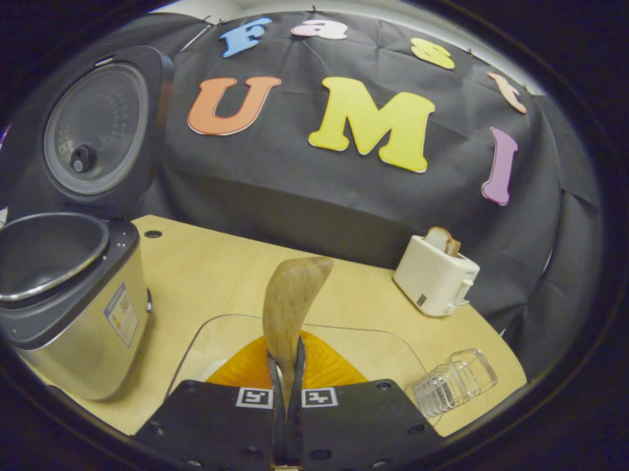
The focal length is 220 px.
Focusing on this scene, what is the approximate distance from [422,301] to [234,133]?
0.76 meters

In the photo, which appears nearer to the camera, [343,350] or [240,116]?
[343,350]

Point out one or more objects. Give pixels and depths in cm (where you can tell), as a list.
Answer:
- clear holder [455,383]
- cooker [69,314]
- clear tray [377,353]
- toaster [434,275]: 42.8 cm
- spoon [290,307]: 9.8 cm

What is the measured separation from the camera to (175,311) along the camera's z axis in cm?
24.4

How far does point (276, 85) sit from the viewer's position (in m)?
0.53

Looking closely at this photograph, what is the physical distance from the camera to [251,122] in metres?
0.56

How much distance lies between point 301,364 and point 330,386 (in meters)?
0.03

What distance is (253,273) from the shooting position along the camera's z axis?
1.438 feet

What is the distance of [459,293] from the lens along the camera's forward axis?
39.0 centimetres

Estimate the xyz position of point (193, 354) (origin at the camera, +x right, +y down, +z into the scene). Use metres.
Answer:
(-0.141, 0.166, 0.183)

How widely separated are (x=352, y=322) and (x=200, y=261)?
35.2 centimetres

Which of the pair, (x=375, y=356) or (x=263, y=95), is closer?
(x=375, y=356)

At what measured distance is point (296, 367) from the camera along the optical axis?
0.09m

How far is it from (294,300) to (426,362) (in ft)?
1.11

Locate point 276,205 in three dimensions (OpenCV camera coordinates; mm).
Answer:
(-111, -104, 615)

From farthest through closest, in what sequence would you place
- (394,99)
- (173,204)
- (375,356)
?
(173,204) > (394,99) > (375,356)

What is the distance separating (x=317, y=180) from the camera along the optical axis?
1.932ft

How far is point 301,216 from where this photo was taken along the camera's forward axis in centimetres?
62.2
